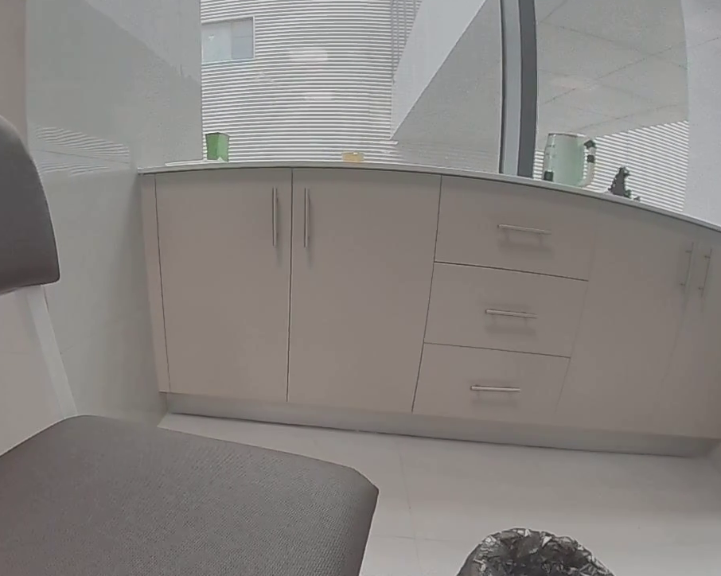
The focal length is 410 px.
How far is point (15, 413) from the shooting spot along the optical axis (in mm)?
665

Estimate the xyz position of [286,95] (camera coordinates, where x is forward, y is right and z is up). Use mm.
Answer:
(1619, -260, 775)

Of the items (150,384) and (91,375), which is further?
(150,384)

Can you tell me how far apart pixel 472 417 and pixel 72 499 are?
114.9cm

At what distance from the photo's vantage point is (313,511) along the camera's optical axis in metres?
0.30

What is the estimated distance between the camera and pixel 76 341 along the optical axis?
2.422 ft

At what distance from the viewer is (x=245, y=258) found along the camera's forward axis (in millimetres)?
1104

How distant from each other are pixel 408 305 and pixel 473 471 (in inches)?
20.35

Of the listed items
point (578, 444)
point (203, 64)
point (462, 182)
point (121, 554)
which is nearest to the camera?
point (121, 554)

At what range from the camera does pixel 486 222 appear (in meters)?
1.11

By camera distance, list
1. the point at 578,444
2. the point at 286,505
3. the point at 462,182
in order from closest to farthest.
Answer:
the point at 286,505, the point at 462,182, the point at 578,444

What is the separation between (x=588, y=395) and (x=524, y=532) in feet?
2.63

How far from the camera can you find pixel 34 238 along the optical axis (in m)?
0.35

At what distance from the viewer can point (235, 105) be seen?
163.7 cm

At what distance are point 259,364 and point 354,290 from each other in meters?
0.35

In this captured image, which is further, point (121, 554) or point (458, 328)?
point (458, 328)

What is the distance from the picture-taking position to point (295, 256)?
43.73 inches

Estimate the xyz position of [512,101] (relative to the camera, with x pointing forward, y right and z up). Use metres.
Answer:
(1.543, 0.578, 0.698)

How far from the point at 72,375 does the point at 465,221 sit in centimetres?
101.9

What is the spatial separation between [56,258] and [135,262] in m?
0.69

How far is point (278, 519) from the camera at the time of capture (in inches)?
10.98

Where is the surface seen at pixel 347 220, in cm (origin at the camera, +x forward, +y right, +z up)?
(110.0, -3.1, 17.4)

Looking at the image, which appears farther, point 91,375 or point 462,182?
point 462,182
